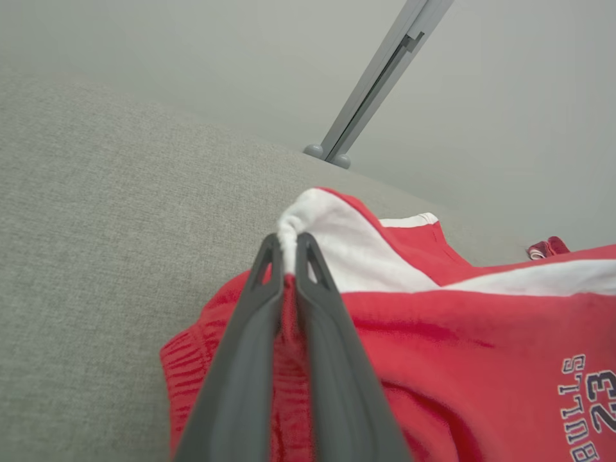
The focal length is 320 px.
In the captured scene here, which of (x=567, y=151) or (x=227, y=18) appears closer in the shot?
(x=227, y=18)

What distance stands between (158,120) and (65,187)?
0.120 metres

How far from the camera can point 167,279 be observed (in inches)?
6.80

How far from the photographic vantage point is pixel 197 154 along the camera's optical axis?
0.870ft

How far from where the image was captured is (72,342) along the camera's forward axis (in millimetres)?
135

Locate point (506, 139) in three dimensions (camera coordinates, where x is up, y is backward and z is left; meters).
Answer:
(0.199, -0.680, -0.432)

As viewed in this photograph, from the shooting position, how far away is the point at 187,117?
0.991ft

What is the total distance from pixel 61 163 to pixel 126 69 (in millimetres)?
431

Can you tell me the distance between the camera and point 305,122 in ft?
2.023

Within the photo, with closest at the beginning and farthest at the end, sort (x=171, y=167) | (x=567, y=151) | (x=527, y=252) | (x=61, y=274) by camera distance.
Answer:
(x=61, y=274) → (x=171, y=167) → (x=527, y=252) → (x=567, y=151)

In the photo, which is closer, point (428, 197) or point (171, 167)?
point (171, 167)

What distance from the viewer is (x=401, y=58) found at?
1.807 feet

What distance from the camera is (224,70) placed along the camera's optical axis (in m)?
0.533

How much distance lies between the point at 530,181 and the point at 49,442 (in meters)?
0.940

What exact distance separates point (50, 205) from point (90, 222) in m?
0.024

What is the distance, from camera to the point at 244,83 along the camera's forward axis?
1.811 ft

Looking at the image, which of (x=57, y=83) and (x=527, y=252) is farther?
(x=527, y=252)

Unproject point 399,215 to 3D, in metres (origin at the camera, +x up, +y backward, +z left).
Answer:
(0.017, -0.347, -0.101)

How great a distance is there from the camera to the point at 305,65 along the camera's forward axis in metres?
0.538

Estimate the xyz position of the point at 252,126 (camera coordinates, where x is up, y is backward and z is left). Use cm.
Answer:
(20.8, -61.1, 10.8)

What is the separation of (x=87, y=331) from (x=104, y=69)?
557mm

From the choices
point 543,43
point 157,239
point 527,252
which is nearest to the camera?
point 157,239

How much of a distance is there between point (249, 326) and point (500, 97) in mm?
726
